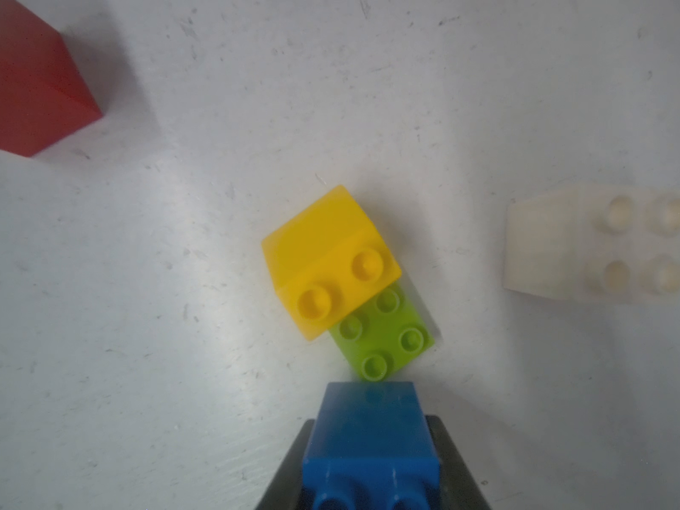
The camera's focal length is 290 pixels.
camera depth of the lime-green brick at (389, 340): 10 cm
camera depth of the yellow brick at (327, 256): 8 cm
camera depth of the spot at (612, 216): 8 cm
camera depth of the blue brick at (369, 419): 8 cm
